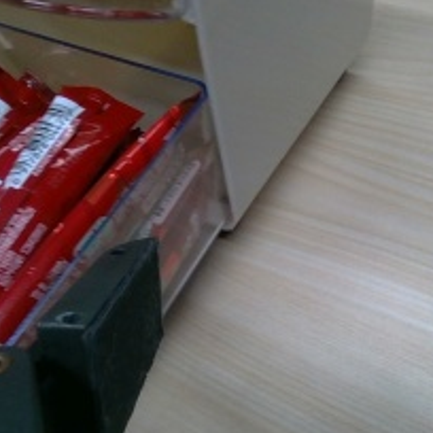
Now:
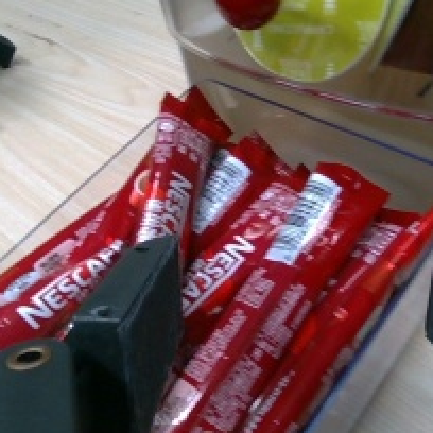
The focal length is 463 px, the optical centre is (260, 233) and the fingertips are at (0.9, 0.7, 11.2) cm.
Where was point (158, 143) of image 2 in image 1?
out of view
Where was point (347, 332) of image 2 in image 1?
[62, 245]
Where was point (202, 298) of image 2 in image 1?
out of view
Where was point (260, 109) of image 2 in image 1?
[35, 47]
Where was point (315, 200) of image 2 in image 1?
[53, 122]
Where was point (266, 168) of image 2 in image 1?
[33, 105]
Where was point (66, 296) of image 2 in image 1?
out of view
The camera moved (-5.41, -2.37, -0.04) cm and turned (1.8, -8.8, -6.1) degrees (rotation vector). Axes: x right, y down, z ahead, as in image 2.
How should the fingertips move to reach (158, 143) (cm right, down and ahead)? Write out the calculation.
Match in image 1: out of view, so can't triangulate
Depth ≈ 15.9 cm
Right of the camera = (x - centre x) * depth / focal length = (158 - 260) * 15.9 / 463 = -3.5 cm
Down from the camera = (y - centre y) * depth / focal length = (143 - 233) * 15.9 / 463 = -3.1 cm
Offset = (right, down, depth) - fingertips = (-3.5, -3.1, 15.9) - (0.9, 0.7, 11.2) = (-4.4, -3.8, 4.7) cm
Between the fingers? no
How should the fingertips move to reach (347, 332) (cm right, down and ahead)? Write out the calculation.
Match in image 1: (62, 245)
Lens distortion: small
With the camera's turn undone = (62, 245) rotated by (-1.8, 8.8, 6.1) degrees = (140, 242)
Shift in x = 140 - 347 = -207 px
Pixels from centre = 140 - 260 = -120 px
Depth = (focal length * move right - pixels from centre * move ahead) / shift = (463 * (-5.41) - (-120) * (-0.04)) / (-207) = (-2504.83 - 4.8) / (-207) = -2509.63 / (-207) = 12.1 cm
Right of the camera = (x - centre x) * depth / focal length = (347 - 260) * 12.1 / 463 = 2.3 cm
Down from the camera = (y - centre y) * depth / focal length = (332 - 233) * 12.1 / 463 = 2.6 cm
Offset = (right, down, depth) - fingertips = (2.3, 2.6, 12.1) - (0.9, 0.7, 11.2) = (1.4, 1.9, 0.9) cm
Between the fingers? no
